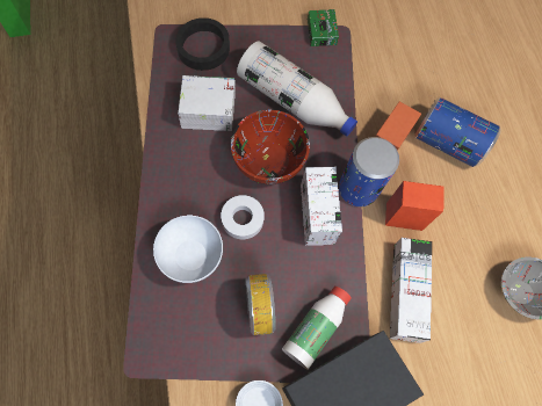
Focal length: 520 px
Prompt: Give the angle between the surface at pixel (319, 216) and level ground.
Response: 0 degrees

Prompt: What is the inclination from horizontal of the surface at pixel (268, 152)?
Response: 0 degrees

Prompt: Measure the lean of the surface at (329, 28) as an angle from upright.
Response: 90 degrees

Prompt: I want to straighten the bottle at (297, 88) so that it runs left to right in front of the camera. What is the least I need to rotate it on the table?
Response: 38 degrees

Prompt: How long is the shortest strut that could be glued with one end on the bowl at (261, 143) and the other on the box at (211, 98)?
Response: 2.1 centimeters

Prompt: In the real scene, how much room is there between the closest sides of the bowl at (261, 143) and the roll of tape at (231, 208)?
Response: 2.5 centimeters

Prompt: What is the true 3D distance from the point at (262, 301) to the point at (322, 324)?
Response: 9.6 centimeters

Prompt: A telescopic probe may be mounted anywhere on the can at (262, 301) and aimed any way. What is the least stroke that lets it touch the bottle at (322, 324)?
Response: 2.4 centimeters

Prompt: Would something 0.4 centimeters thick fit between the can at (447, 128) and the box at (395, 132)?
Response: yes

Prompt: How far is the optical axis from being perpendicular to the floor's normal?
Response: 69 degrees

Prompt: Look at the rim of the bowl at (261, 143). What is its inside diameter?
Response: 11.6 centimeters

